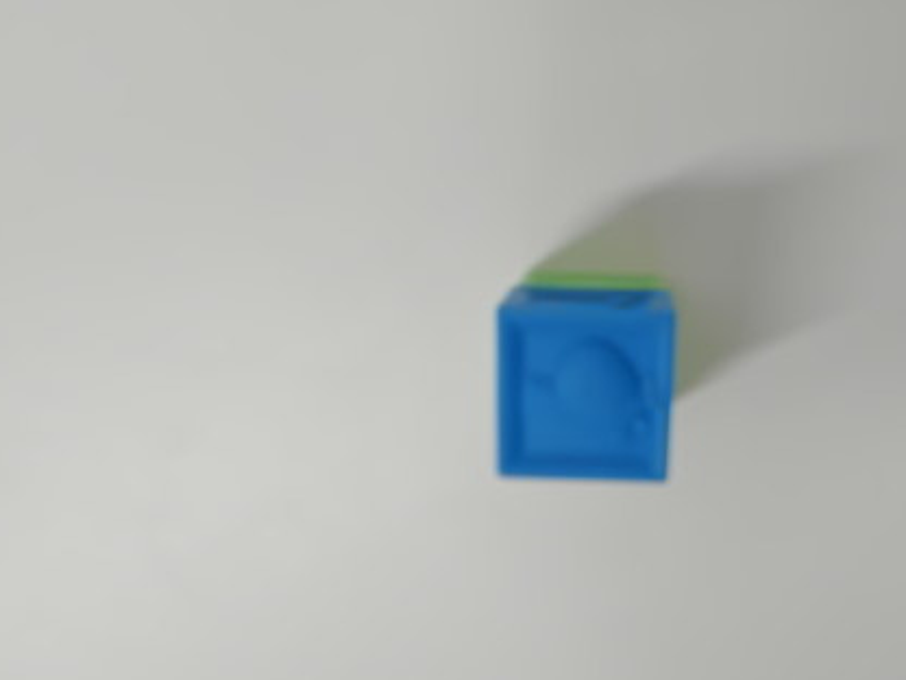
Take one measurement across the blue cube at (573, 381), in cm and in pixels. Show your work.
Physical size ≈ 5.3 cm
Edges: (499, 379), (671, 385)
Size in the image = sqrt((671 - 499)^2 + (385 - 379)^2) = 172 px
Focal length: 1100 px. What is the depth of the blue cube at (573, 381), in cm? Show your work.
Distance from the camera = focal length * physical size / size in the image = 1100 * 5.3 / 172 = 33.9 cm
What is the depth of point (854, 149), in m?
0.41
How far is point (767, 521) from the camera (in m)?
0.46
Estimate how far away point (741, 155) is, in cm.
41.6
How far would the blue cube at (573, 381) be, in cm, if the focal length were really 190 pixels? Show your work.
Distance from the camera = focal length * physical size / size in the image = 190 * 5.3 / 172 = 5.9 cm
